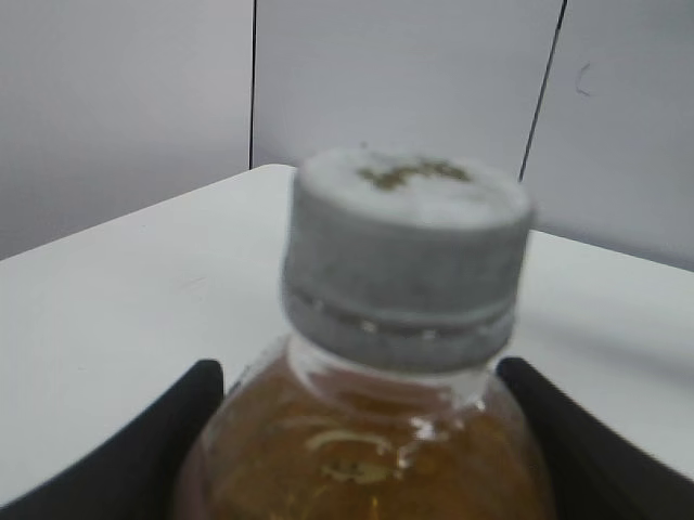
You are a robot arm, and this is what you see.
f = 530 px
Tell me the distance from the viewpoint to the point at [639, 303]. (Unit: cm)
The camera is 47.9 centimetres from the point at [639, 303].
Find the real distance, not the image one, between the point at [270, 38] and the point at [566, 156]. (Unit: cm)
That's roughly 41.0 centimetres.
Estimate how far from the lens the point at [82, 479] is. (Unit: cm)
Somewhere near 7.6 centimetres.
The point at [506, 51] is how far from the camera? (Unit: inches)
Roughly 23.1 inches from the viewpoint.
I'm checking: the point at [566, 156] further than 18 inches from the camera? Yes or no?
yes
